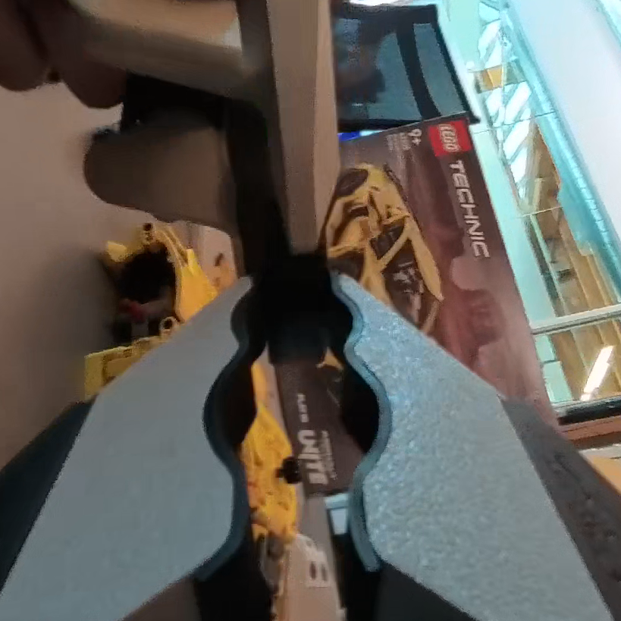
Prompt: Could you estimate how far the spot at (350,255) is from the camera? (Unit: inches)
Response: 26.1

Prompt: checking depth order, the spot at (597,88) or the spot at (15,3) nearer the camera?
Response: spot at (15,3)

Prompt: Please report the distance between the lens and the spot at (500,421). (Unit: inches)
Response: 3.6

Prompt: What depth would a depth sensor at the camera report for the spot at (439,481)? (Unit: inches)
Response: 3.1

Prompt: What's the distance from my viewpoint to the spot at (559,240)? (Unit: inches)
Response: 199.3

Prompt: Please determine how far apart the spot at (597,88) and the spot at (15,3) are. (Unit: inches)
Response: 219.4

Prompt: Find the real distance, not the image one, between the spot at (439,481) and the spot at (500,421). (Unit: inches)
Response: 0.7

